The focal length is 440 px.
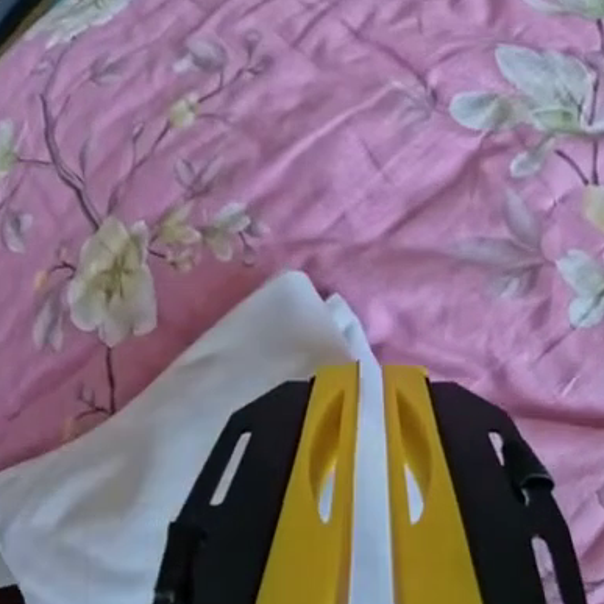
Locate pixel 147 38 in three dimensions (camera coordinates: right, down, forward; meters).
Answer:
(-0.151, -0.249, 0.371)

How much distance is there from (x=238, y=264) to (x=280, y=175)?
6.3 cm

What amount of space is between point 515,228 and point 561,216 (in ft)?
0.098

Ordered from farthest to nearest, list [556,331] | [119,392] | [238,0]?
[238,0] > [119,392] > [556,331]

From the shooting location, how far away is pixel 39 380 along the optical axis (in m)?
0.303

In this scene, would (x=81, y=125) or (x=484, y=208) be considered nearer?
(x=484, y=208)

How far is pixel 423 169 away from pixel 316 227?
74 mm

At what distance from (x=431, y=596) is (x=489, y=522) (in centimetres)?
1.8

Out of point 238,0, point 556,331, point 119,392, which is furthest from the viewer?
point 238,0

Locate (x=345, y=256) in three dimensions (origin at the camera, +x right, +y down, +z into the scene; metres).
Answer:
(0.025, -0.026, 0.253)

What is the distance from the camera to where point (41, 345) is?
1.015 ft

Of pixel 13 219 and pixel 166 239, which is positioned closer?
pixel 166 239

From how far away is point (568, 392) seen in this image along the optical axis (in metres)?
0.201

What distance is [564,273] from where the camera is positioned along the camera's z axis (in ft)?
0.713

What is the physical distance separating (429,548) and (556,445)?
177 millimetres

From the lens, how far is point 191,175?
29.6cm

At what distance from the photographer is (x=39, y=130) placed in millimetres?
375

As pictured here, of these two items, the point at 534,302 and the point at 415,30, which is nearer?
the point at 534,302

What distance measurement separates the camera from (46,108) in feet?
1.249

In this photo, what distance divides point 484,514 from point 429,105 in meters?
0.264

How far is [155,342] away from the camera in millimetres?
271

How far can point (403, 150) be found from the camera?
261 millimetres

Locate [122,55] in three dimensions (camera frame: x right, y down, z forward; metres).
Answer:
(-0.174, -0.234, 0.372)
